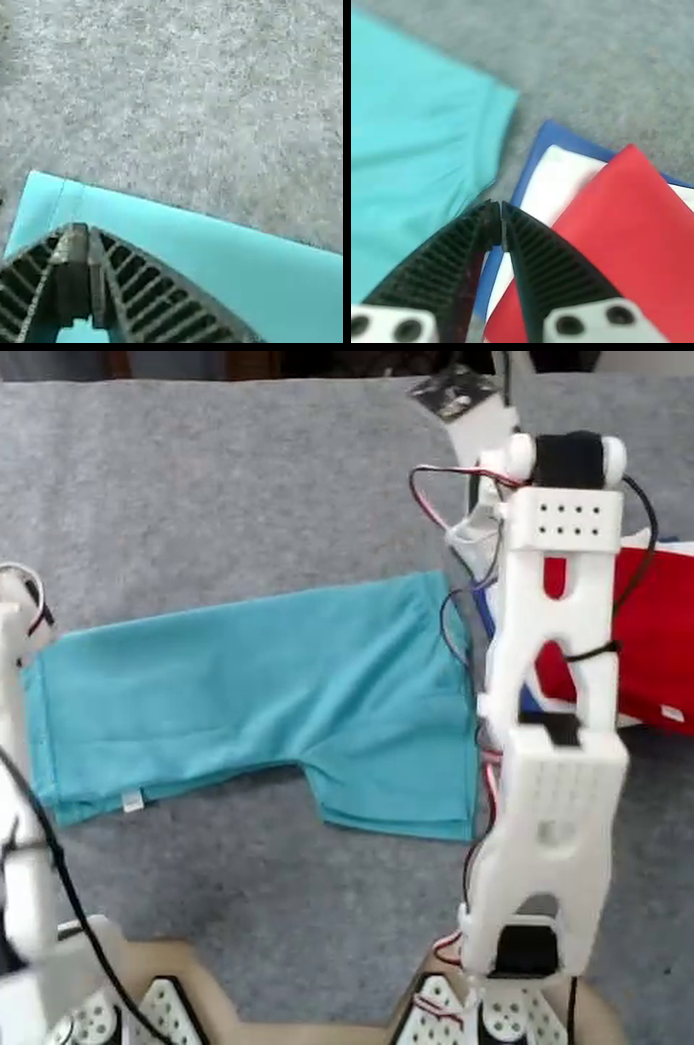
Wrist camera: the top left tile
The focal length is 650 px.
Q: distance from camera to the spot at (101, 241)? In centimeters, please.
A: Approximately 12 centimeters.
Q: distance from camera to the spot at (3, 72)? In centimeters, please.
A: Approximately 22 centimeters.
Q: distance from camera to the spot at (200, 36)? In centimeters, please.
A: Approximately 23 centimeters.
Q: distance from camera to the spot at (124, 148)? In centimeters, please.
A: Approximately 22 centimeters.
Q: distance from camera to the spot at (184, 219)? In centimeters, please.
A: Approximately 22 centimeters.
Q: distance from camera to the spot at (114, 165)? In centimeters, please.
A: Approximately 22 centimeters.
